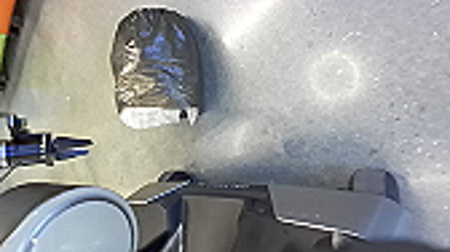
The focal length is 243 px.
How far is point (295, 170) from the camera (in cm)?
63.4
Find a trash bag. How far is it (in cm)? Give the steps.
Pixel: (156, 63)
Edge pixels: (114, 70), (197, 65)
Size in pixels = √((197 - 114)² + (70 - 65)²) = 83 px
True size ≈ 23.3 cm
Distance = focal length · true size / size in pixels = 243 · 23.3 / 83 = 68.2 cm
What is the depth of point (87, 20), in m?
1.140
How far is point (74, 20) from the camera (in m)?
1.211
